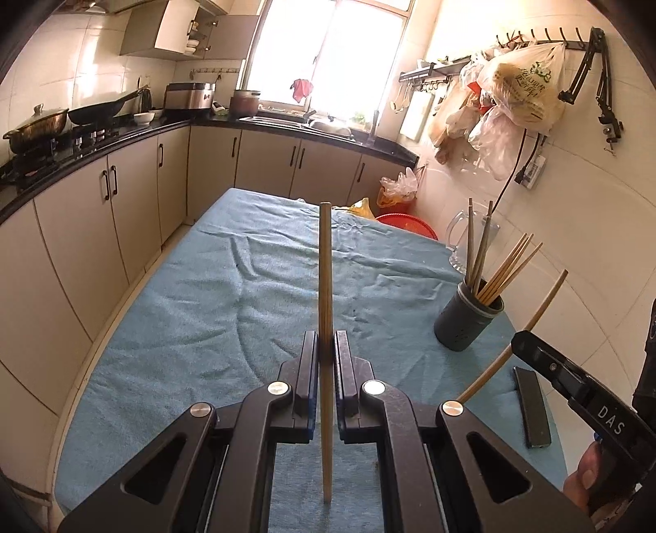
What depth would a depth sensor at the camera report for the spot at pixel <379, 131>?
Looks like 5.7 feet.

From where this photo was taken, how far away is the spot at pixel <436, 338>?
Close to 1.2 feet.

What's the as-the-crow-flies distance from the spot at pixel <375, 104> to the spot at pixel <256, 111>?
Somewhere around 3.1 feet.

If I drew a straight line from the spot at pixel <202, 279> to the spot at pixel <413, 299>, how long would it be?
The distance is about 1.1 feet.

